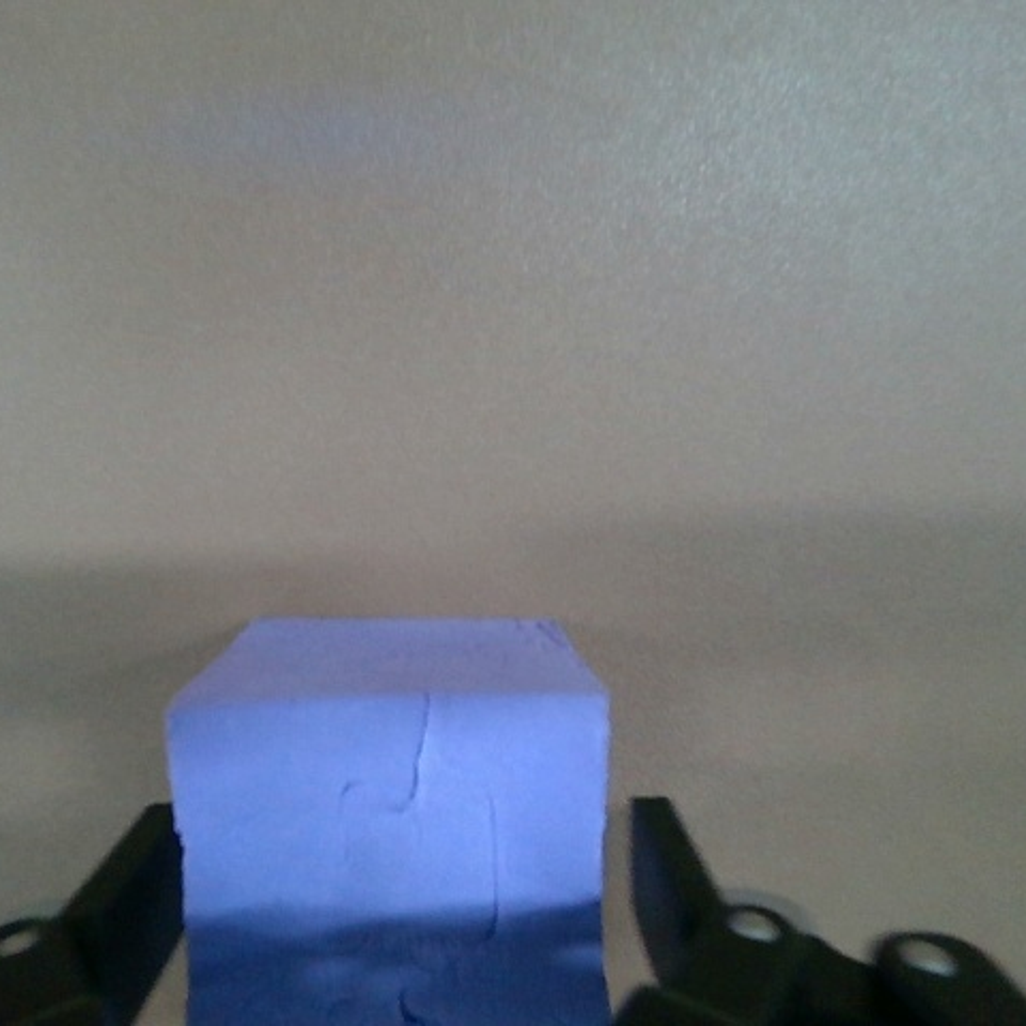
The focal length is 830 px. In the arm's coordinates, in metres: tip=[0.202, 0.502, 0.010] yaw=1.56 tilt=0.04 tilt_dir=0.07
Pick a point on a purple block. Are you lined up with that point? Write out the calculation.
Purple block: at (390, 781)
Spot straight below the gripper: (414, 817)
Gap right in the picture ≈ -0.001 m
Gap up in the picture ≈ 0.029 m
Picture right, in the arm's axes = (cos(yaw), sin(yaw)) = (cos(1.56), sin(1.56)) = (0.011, 1.000)
Picture up, in the arm's axes = (-sin(yaw), cos(yaw)) = (-1.000, 0.011)
Move = gap right * picture right + gap up * picture up = -0.001 * (0.011, 1.000) + 0.029 * (-1.000, 0.011) = (-0.029, -0.001) m
Goal = tip + move = (0.202, 0.502) + (-0.029, -0.001) = (0.173, 0.501) m
Length of the move = sqrt((-0.029)^2 + (-0.001)^2) = 0.029 m
Lined up (within 0.02 m)? 0.029 >= 0.02, so no
